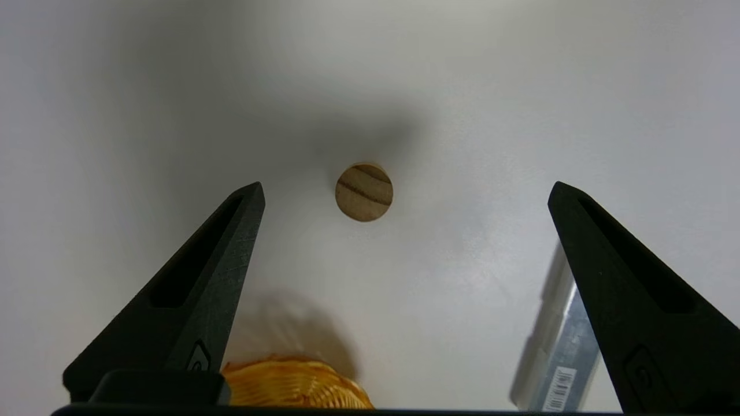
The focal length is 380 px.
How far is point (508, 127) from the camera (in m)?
0.224
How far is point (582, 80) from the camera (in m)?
0.220
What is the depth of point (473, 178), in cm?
22.8
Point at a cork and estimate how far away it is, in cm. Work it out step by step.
Pixel: (363, 192)
Endpoints: (364, 163), (364, 222)
Apparent size = 222 - 163 = 59 px
Actual size ≈ 3.3 cm
Distance = focal length × actual size / apparent size = 380 × 3.3 / 59 = 21.3 cm
